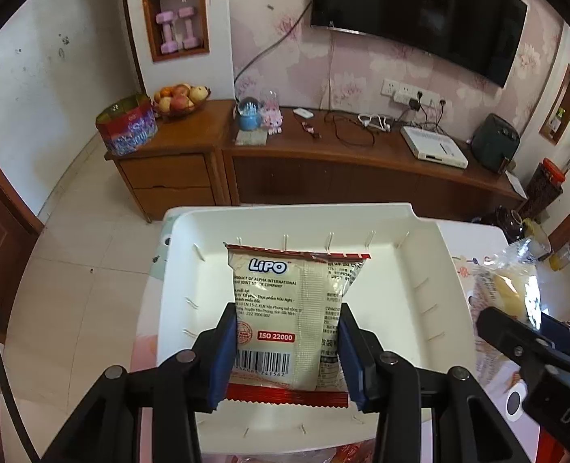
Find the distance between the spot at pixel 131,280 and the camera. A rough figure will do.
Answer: Around 0.98 m
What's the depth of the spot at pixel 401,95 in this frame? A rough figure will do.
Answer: Around 1.04 m
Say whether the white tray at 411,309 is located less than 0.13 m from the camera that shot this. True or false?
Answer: False
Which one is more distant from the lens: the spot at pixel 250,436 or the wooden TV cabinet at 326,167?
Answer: The wooden TV cabinet at 326,167
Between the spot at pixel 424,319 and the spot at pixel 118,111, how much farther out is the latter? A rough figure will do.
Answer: Around 0.51 m
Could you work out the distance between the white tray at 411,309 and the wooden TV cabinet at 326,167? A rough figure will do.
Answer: Around 0.81 m
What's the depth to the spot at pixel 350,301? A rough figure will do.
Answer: Around 0.30 m
